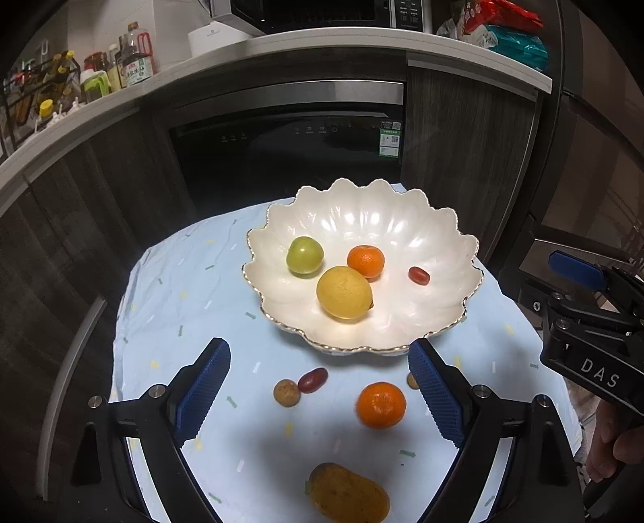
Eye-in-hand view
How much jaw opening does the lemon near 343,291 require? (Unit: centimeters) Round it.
6 cm
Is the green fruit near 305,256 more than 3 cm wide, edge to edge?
yes
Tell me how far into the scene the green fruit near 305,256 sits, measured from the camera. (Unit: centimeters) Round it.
30 cm
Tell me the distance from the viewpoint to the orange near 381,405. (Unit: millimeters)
186 mm
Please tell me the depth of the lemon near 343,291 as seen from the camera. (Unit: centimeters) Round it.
25 cm
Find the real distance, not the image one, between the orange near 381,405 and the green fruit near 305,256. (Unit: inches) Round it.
7 in
